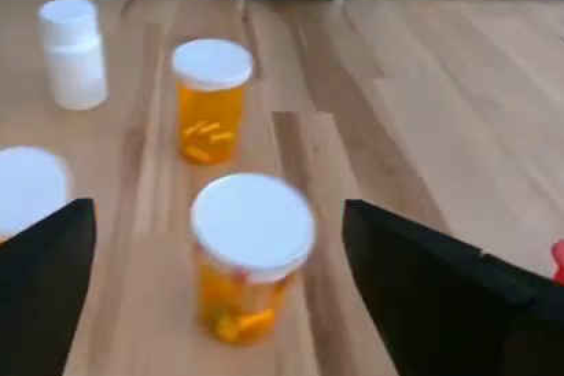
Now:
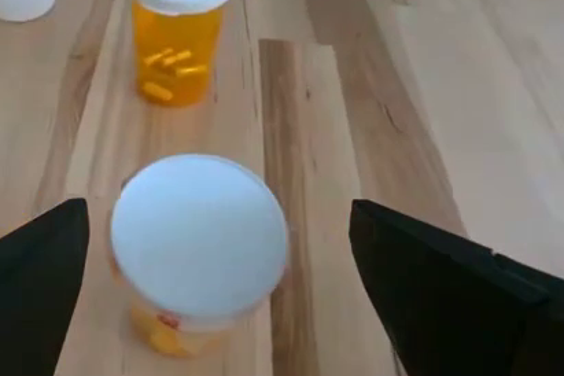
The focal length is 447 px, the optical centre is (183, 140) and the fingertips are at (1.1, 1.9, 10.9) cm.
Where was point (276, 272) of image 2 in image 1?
[309, 242]
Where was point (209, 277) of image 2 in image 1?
[263, 246]
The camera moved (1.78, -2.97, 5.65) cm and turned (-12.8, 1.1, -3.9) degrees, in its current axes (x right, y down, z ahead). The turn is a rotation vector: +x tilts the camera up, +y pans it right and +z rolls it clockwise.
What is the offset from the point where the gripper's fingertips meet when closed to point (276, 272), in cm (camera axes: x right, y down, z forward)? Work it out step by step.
Match in image 1: (309, 242)
Lens distortion: small
Corrected for the turn = (309, 242) rotated by (12.8, -1.1, 3.9) degrees = (293, 148)
Shift in y = 148 - 272 = -124 px
Pixels from centre = 148 - 140 = 8 px
Depth = (focal length * move down - pixels from centre * move ahead) / shift = (447 * (-2.97) - 8 * 5.65) / (-124) = (-1327.59 - 45.2) / (-124) = -1372.79 / (-124) = 11.1 cm
Right of the camera = (x - centre x) * depth / focal length = (276 - 183) * 11.1 / 447 = 2.3 cm
Down from the camera = (y - centre y) * depth / focal length = (272 - 140) * 11.1 / 447 = 3.3 cm
Offset = (right, down, depth) - fingertips = (2.3, 3.3, 11.1) - (1.1, 1.9, 10.9) = (1.2, 1.4, 0.2) cm
Between the fingers? maybe
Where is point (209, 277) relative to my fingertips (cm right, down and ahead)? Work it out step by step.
Match in image 1: (263, 246)
Lens distortion: small
Corrected for the turn = (263, 246) rotated by (12.8, -1.1, 3.9) degrees = (248, 149)
Shift in y = 149 - 277 = -128 px
Pixels from centre = 149 - 140 = 9 px
Depth = (focal length * move down - pixels from centre * move ahead) / shift = (447 * (-2.97) - 9 * 5.65) / (-128) = (-1327.59 - 50.85) / (-128) = -1378.44 / (-128) = 10.8 cm
Right of the camera = (x - centre x) * depth / focal length = (209 - 183) * 10.8 / 447 = 0.6 cm
Down from the camera = (y - centre y) * depth / focal length = (277 - 140) * 10.8 / 447 = 3.3 cm
Offset = (right, down, depth) - fingertips = (0.6, 3.3, 10.8) - (1.1, 1.9, 10.9) = (-0.5, 1.4, -0.1) cm
Between the fingers? maybe
